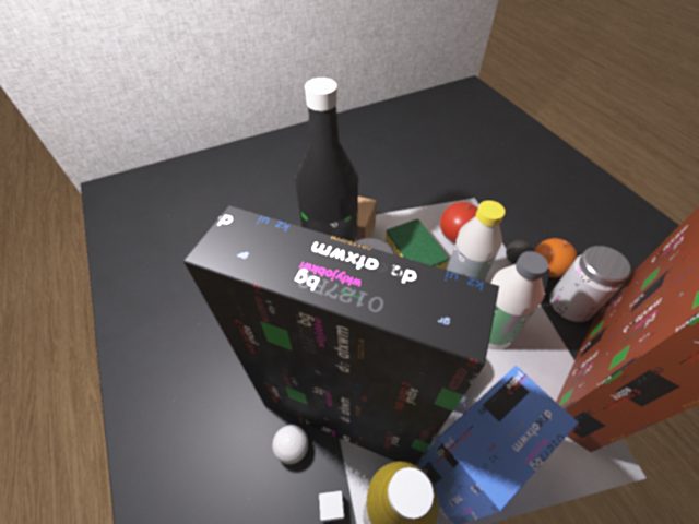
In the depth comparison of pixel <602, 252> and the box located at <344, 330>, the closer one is the box located at <344, 330>.
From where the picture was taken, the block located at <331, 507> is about 402 mm away.
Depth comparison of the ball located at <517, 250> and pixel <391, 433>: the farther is the ball located at <517, 250>.
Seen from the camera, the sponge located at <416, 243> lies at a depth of 594 mm.
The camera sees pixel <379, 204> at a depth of 703 mm.
